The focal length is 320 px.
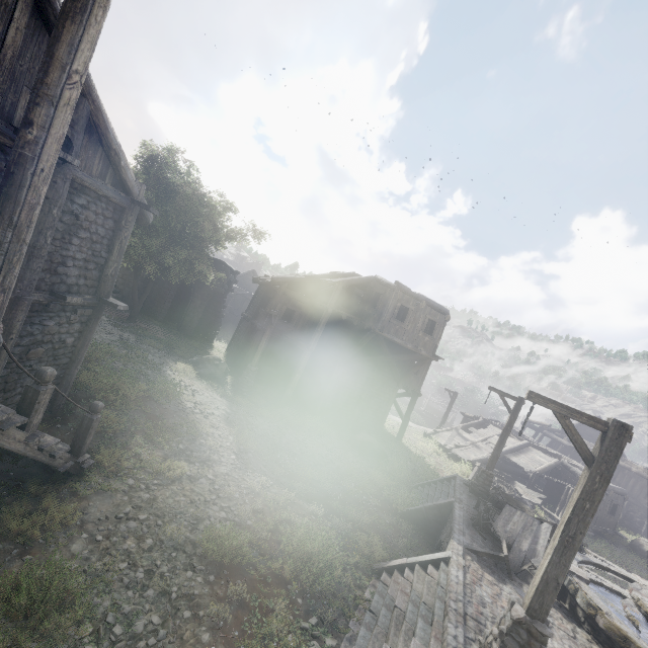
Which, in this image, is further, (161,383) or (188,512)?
(161,383)

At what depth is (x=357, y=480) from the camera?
14.4m

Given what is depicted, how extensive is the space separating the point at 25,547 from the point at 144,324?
1893cm

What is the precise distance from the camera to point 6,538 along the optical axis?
577 centimetres

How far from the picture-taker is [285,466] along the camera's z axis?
504 inches

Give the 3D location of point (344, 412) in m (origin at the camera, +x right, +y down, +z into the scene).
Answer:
(1.35, 5.77, 21.11)

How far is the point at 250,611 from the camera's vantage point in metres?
6.42

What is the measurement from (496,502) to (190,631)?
13241 millimetres

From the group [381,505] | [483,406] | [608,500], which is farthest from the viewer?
[483,406]

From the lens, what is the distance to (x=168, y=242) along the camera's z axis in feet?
64.5

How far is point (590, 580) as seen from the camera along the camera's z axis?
9641 mm

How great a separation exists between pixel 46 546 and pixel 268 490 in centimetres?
592

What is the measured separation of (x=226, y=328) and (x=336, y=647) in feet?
124

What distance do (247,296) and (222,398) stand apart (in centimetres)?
2654

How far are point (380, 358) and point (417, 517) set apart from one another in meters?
9.39

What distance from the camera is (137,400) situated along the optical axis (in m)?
11.6

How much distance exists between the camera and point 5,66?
17.0ft

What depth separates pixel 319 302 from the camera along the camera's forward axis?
1936cm

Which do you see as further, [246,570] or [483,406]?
[483,406]

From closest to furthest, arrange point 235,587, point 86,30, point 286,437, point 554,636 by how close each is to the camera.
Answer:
point 86,30, point 235,587, point 554,636, point 286,437

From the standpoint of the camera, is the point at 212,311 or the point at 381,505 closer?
the point at 381,505

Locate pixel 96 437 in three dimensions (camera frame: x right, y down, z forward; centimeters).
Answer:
(-658, 330, 938)

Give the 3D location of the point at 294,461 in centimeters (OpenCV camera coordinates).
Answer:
(-122, 561, 1326)
